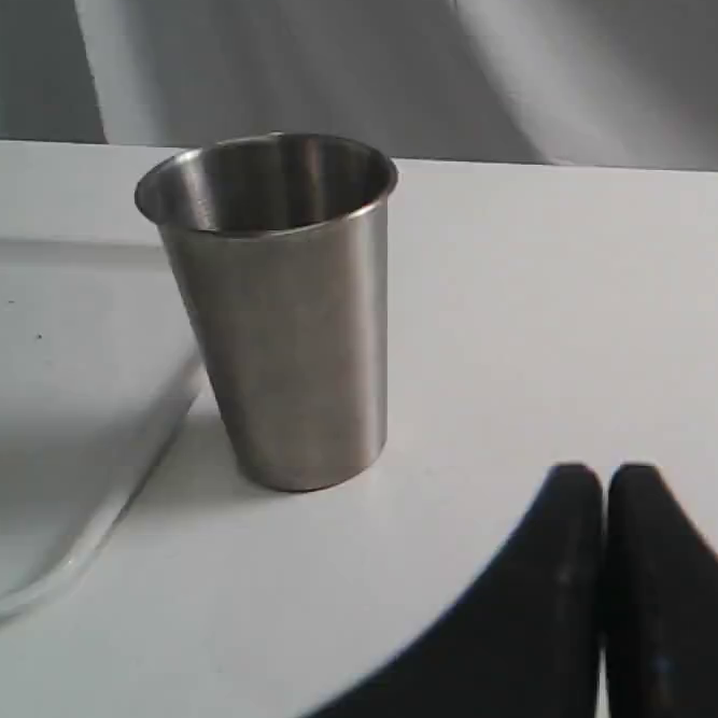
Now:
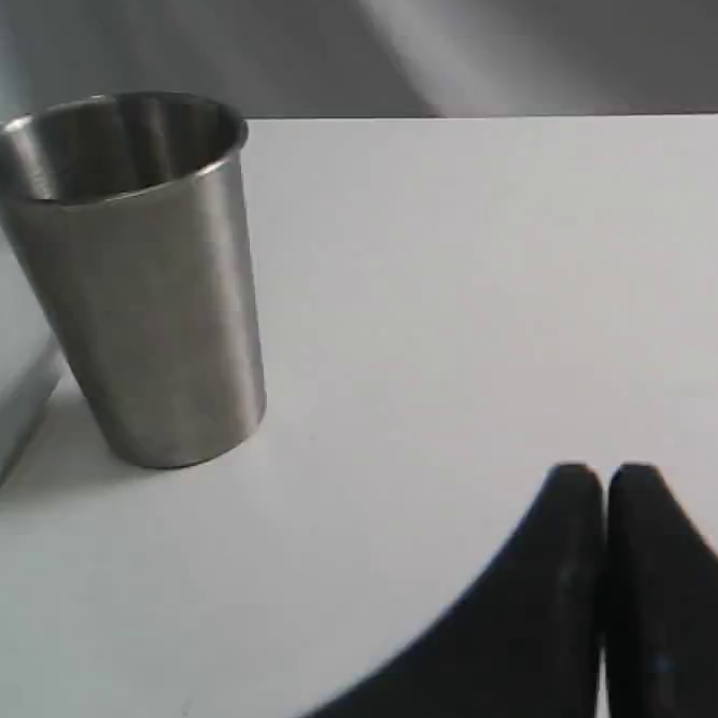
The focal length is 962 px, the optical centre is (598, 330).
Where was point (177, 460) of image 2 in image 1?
[301, 484]
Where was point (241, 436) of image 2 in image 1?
[362, 466]
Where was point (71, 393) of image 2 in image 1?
[208, 412]
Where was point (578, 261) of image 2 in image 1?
[689, 316]
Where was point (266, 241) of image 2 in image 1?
[389, 277]
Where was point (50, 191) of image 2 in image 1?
[209, 222]
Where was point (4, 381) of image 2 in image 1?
[144, 396]
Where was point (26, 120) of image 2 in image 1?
[195, 152]
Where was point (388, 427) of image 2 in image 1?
[500, 469]
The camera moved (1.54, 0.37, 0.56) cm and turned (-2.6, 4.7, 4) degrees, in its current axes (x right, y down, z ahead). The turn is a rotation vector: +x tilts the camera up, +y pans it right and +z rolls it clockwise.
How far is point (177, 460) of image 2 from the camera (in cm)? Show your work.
Match in image 1: (301, 484)
Lens distortion: small
With the camera's turn undone = (301, 484) rotated by (2.6, -4.7, -4) degrees = (225, 467)
Shift in x = 225 - 177 = 48 px
Pixels from centre = 225 - 598 = -373 px
Depth = (focal length · move right - pixels from centre · move ahead) / shift = (962 · 1.54 - (-373) · 0.56) / 48 = (1481.48 - (-208.88)) / 48 = 1690.36 / 48 = 35.2 cm
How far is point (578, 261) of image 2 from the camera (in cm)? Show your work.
Match in image 1: (689, 316)
Lens distortion: small
With the camera's turn undone = (689, 316) rotated by (2.6, -4.7, -4) degrees = (607, 269)
Shift in x = 607 - 578 = 29 px
Pixels from centre = 607 - 598 = 9 px
Depth = (focal length · move right - pixels from centre · move ahead) / shift = (962 · 1.54 - 9 · 0.56) / 29 = (1481.48 - 5.04) / 29 = 1476.44 / 29 = 50.9 cm
